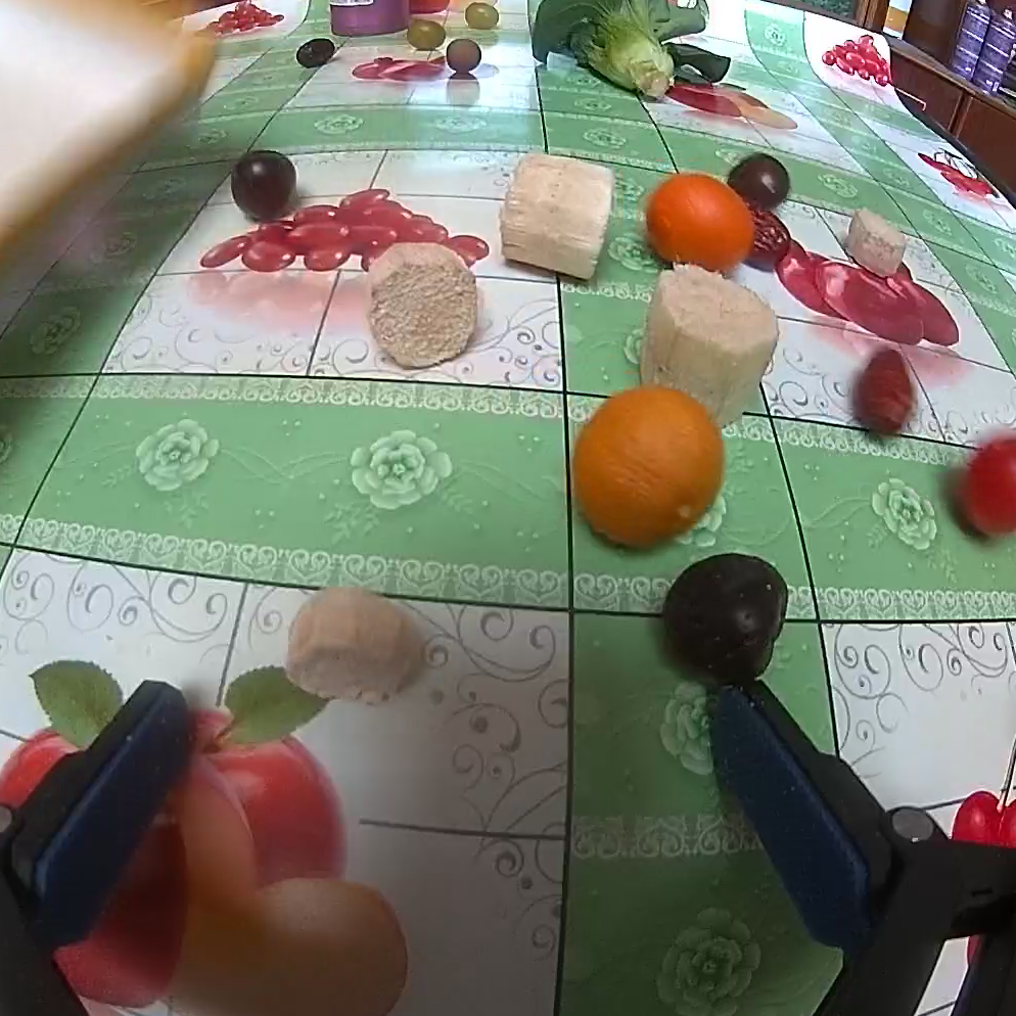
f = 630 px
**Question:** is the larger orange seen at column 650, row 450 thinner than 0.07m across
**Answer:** yes

